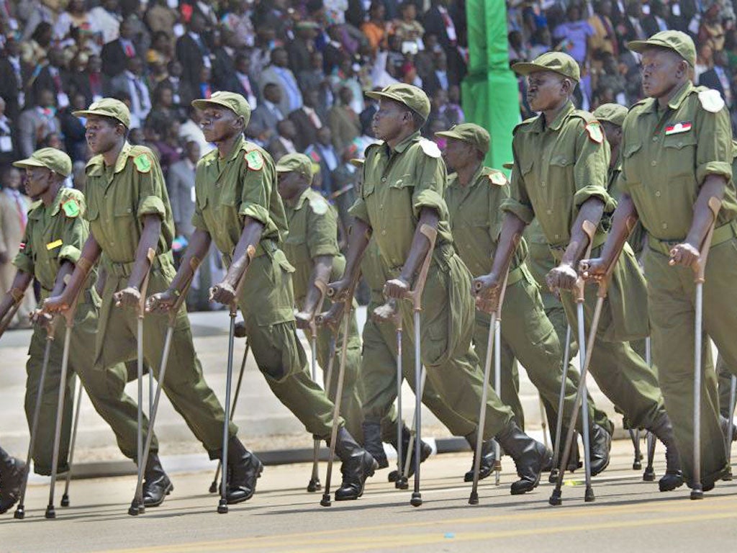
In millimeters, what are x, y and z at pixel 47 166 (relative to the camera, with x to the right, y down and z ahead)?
(-1921, -658, 20578)

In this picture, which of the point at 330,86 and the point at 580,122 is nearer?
the point at 580,122

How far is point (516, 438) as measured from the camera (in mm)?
18031

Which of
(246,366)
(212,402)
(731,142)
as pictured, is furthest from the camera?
(246,366)

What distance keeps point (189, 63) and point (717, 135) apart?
2109 centimetres

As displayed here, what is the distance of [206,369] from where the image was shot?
31.2 m

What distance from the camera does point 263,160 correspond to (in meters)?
18.2

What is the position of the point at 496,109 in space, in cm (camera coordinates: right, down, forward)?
(145, -190, 3903)

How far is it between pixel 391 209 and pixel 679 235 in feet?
8.93

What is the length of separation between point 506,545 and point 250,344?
243 inches

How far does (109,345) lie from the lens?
18953 mm

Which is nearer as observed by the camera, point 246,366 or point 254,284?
point 254,284

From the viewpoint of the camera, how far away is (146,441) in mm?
18578

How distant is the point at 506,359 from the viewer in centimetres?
2081

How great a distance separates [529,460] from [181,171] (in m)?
17.5

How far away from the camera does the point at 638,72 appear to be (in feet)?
139

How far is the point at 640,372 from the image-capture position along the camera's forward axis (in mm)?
18781

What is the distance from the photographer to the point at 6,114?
33.7 meters

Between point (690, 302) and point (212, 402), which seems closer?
point (690, 302)

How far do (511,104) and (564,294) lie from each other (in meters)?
21.7

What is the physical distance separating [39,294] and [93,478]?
3.54 m

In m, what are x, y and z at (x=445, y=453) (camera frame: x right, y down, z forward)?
(0.61, 1.40, 27.20)

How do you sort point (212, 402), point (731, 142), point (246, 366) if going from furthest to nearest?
point (246, 366) → point (212, 402) → point (731, 142)
